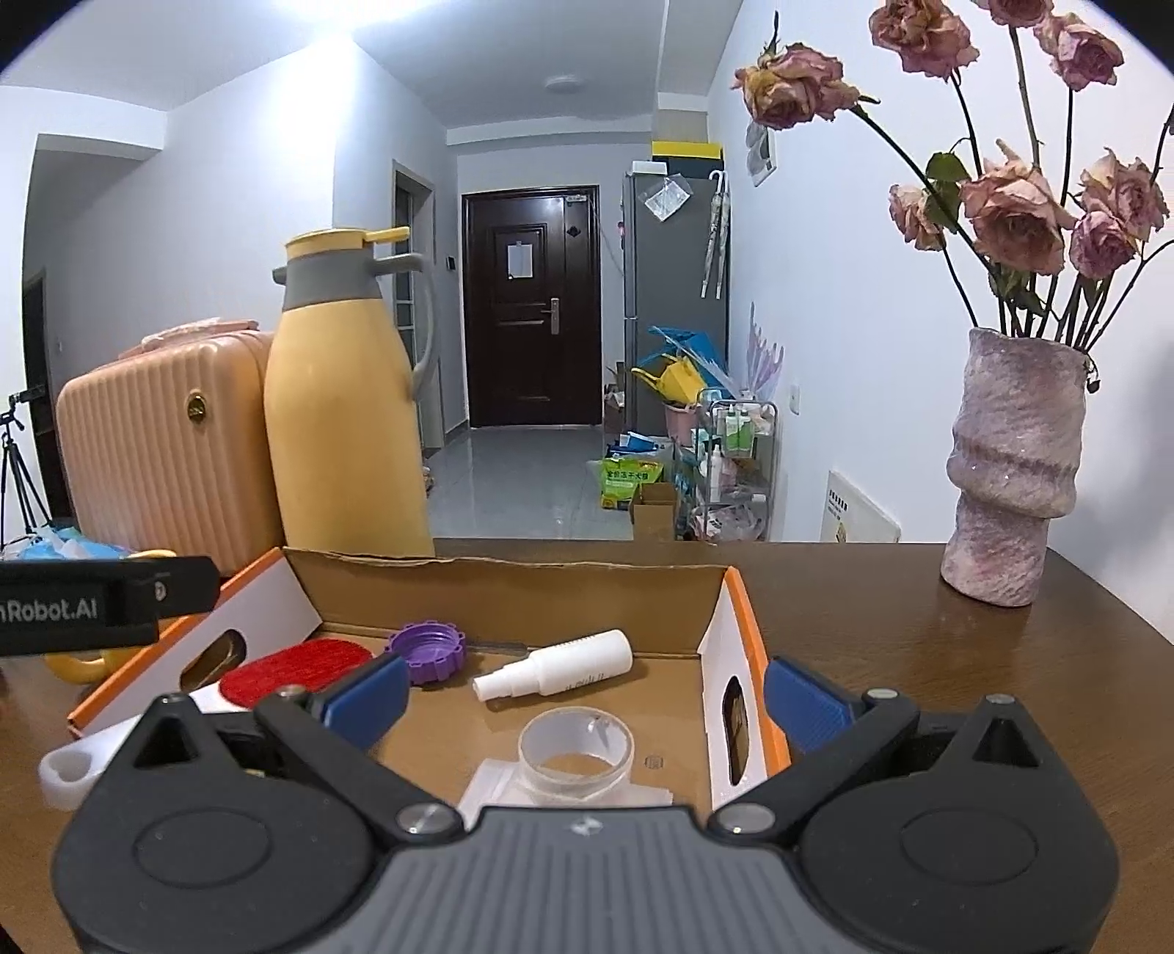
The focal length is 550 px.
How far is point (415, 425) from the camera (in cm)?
45.4
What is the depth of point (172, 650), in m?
0.243
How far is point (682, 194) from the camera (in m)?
2.451
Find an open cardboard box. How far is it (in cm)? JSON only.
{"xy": [507, 588], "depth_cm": 35.3}
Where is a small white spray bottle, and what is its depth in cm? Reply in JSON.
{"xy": [556, 666], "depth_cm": 31.3}
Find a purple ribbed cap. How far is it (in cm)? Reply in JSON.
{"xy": [428, 648], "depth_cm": 33.7}
